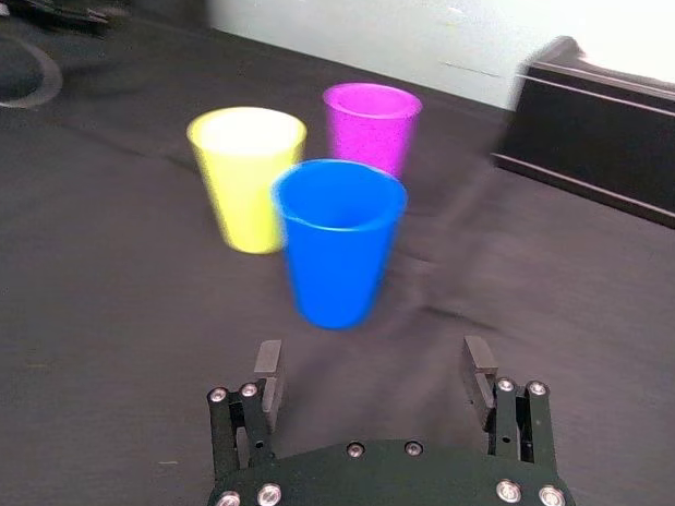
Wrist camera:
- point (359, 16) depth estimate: 85.0 cm
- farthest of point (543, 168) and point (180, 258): point (543, 168)
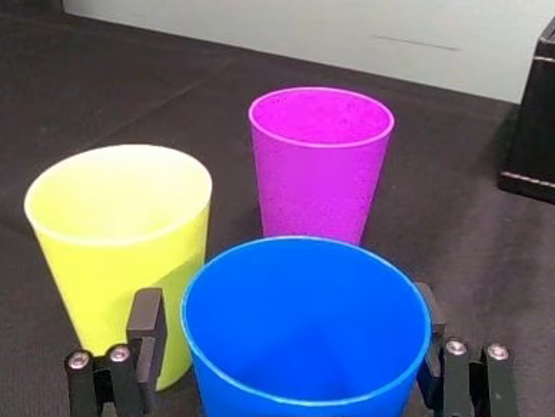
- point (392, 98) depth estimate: 46.9 cm
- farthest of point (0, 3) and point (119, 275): point (0, 3)
